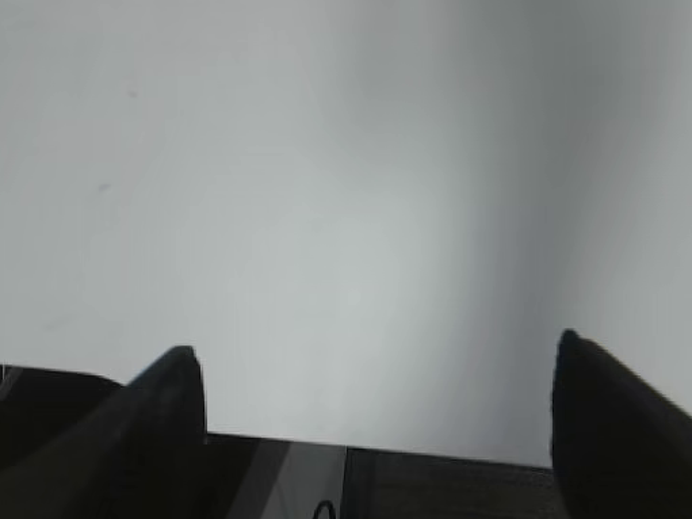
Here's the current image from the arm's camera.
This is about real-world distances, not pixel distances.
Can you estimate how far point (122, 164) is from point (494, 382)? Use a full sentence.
A string stretched from point (494, 382) to point (122, 164) would measure 22.1 centimeters.
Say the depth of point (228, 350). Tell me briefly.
Point (228, 350) is at a depth of 35.5 centimeters.
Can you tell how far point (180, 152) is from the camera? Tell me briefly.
The range from the camera to point (180, 152) is 33.0 centimeters.
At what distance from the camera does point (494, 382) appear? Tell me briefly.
The range from the camera to point (494, 382) is 35.6 centimeters.
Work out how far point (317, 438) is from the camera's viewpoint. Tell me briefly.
Point (317, 438) is at a depth of 36.6 centimeters.
